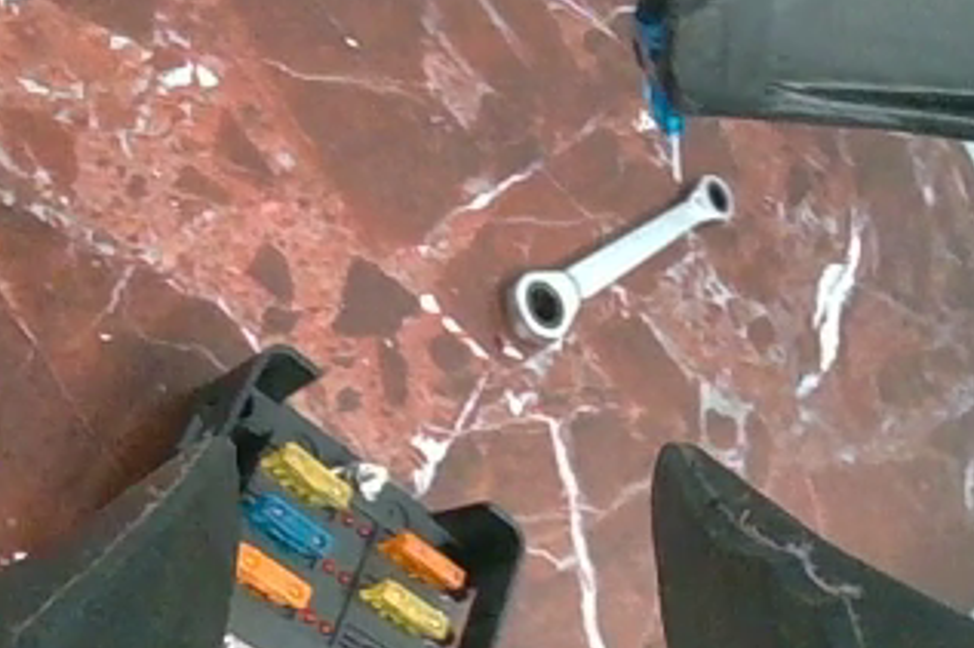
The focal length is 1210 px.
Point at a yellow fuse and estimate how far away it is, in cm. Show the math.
Pixel: (284, 465)
Edge pixels: (275, 453), (345, 507)
Span in pixels = √((345 − 275)² + (507 − 453)²) = 88 px
Real span ≈ 2.0 cm
Distance from the camera = focal length × real span / span in pixels = 1210 × 2.0 / 88 = 27.5 cm
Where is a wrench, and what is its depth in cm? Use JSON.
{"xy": [545, 299], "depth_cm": 37.1}
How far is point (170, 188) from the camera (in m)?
0.300
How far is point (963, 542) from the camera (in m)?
0.502
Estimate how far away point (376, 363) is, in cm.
32.5
